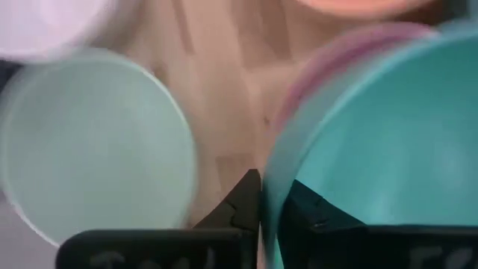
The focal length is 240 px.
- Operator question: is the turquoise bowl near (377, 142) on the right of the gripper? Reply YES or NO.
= YES.
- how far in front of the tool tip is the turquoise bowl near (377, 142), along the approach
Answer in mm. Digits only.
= 9
